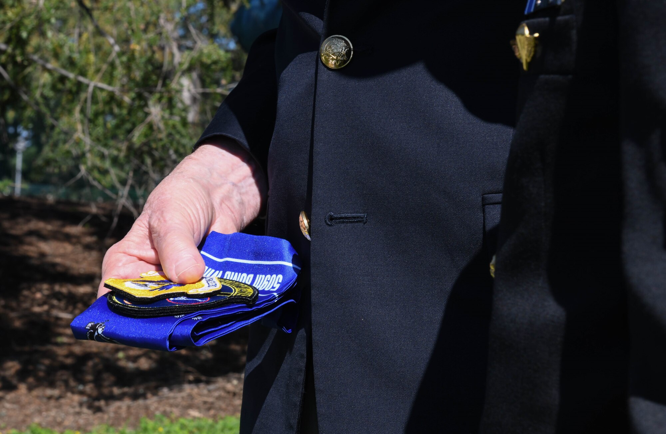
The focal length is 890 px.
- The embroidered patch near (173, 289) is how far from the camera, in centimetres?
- 51.3 centimetres
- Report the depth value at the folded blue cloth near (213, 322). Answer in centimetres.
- 50.4 centimetres
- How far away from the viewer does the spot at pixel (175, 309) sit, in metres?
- 0.496 metres
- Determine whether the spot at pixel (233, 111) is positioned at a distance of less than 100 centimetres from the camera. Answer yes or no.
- yes
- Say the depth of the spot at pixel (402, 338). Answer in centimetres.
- 48.8 centimetres
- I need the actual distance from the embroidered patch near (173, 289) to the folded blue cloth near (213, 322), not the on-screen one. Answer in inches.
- 1.2 inches
